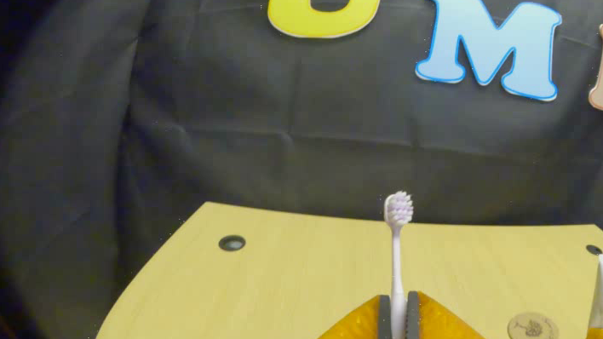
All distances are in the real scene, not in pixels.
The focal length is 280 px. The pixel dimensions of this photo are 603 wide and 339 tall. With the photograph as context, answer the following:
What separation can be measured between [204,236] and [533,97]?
869mm

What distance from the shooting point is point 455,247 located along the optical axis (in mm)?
498

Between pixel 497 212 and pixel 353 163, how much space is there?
433mm

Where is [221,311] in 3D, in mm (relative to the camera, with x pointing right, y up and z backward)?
(-151, -249, -378)

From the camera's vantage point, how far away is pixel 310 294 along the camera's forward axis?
41.6 centimetres

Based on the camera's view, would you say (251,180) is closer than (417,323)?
No

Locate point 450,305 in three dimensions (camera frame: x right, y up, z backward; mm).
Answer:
(227, -258, -345)

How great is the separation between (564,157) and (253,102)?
84.8 cm

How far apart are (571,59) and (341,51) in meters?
0.58

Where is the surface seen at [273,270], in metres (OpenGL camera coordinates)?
(-0.063, -0.209, -0.481)

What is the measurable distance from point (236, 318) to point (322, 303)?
0.477ft

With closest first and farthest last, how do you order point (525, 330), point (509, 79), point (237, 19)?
point (525, 330) → point (509, 79) → point (237, 19)

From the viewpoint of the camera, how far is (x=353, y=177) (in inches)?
26.70

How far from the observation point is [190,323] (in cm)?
34.5

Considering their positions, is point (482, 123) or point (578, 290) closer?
point (578, 290)

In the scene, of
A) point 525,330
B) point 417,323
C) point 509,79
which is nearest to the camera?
point 417,323

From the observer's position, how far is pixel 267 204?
77.5 centimetres

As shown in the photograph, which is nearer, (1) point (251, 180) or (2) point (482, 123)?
(2) point (482, 123)

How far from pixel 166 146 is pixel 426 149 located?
770 mm

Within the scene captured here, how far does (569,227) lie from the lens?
1.584 feet

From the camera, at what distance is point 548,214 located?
0.54m

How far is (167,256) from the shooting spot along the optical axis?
514mm

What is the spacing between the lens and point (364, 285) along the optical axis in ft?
1.40
